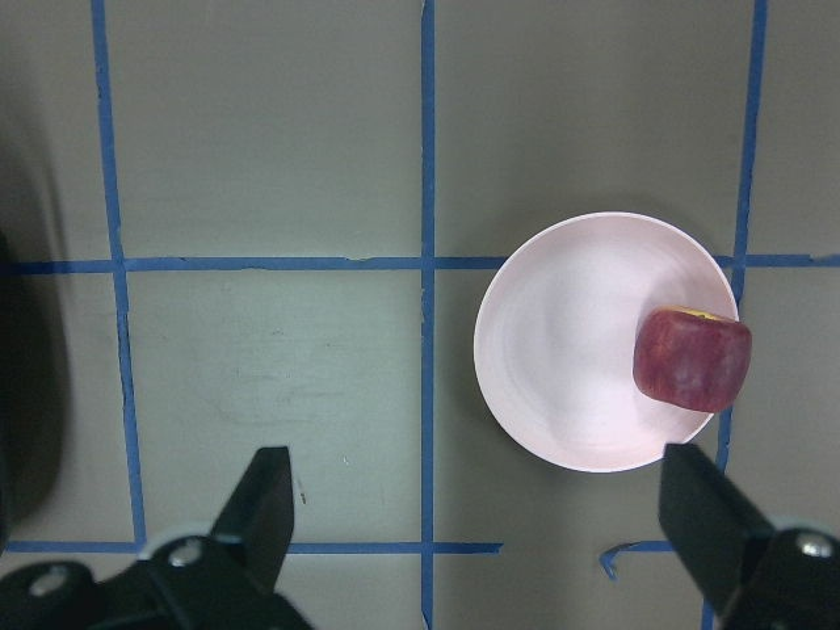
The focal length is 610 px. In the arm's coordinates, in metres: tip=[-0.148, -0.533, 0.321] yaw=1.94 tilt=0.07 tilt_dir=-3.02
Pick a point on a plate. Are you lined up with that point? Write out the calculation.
Plate: pixel (567, 302)
Spot straight below the gripper: (448, 306)
Offset right in the picture: about 0.091 m
Offset up in the picture: about 0.003 m
Picture right, in the arm's axes = (cos(yaw), sin(yaw)) = (cos(1.94), sin(1.94)) = (-0.361, 0.933)
Picture up, in the arm's axes = (-sin(yaw), cos(yaw)) = (-0.933, -0.361)
Move = offset right * picture right + offset up * picture up = 0.091 * (-0.361, 0.933) + 0.003 * (-0.933, -0.361) = (-0.036, 0.084) m
Target = tip + move = (-0.148, -0.533) + (-0.036, 0.084) = (-0.184, -0.449) m
Distance to move = sqrt((-0.036)^2 + 0.084^2) = 0.091 m
Lined up (within 0.02 m)? 0.091 >= 0.02, so no
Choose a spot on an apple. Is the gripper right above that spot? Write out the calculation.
Apple: pixel (692, 353)
Spot straight below the gripper: (448, 306)
Offset right in the picture: about 0.160 m
Offset up in the picture: about -0.023 m
Picture right, in the arm's axes = (cos(yaw), sin(yaw)) = (cos(1.94), sin(1.94)) = (-0.361, 0.933)
Picture up, in the arm's axes = (-sin(yaw), cos(yaw)) = (-0.933, -0.361)
Move = offset right * picture right + offset up * picture up = 0.160 * (-0.361, 0.933) + (-0.023) * (-0.933, -0.361) = (-0.036, 0.158) m
Target = tip + move = (-0.148, -0.533) + (-0.036, 0.158) = (-0.184, -0.375) m
Distance to move = sqrt((-0.036)^2 + 0.158^2) = 0.162 m
Lined up (within 0.02 m)? 0.162 >= 0.02, so no
